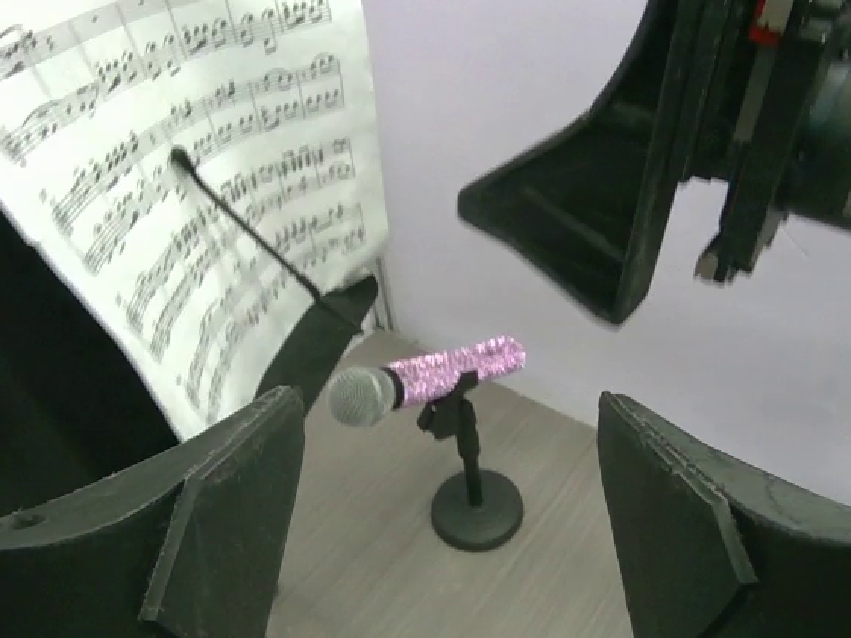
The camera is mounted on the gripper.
In a depth map coloured red for near and blue for far, would the page be bluer than the purple-glitter microphone? No
Scanning this photo from bottom to top, which of the page or the purple-glitter microphone do you reach last? The page
If the image is revealed gradually from the bottom up, which of the purple-glitter microphone or the page appears first? The purple-glitter microphone
If the gripper shifted slightly right, as seen from its camera, would its distance to the page become larger or smaller? Larger
If the rule is 'grab the purple-glitter microphone unless it is farther from the camera than the page', should the purple-glitter microphone be grabbed? No
After mirroring the image left-to-right, would the page sit to the right or left of the purple-glitter microphone? Right
